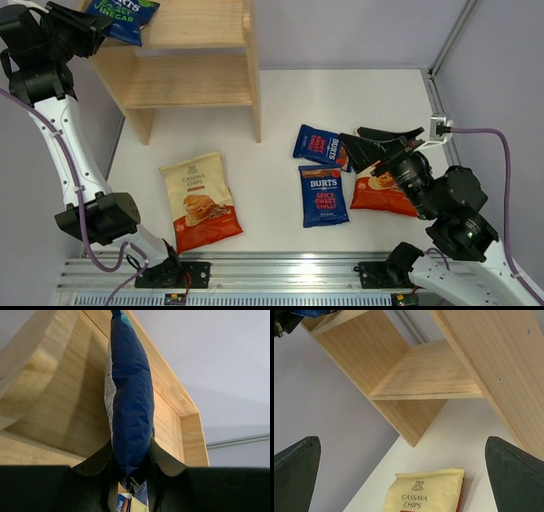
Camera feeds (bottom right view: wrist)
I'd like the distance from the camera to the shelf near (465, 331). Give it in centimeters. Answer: Measured from the camera, the shelf near (465, 331) is 45.5 centimeters away.
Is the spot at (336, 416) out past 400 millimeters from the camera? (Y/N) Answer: Y
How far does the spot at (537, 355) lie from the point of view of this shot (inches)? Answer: In camera coordinates, the spot at (537, 355) has a depth of 22.6 inches.
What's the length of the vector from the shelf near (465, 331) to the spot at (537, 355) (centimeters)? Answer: The shelf near (465, 331) and the spot at (537, 355) sit about 19.8 centimeters from each other.
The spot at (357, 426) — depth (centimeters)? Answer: From the lens, the spot at (357, 426) is about 94.6 centimeters away.
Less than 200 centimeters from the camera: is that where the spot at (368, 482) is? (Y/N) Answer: Y
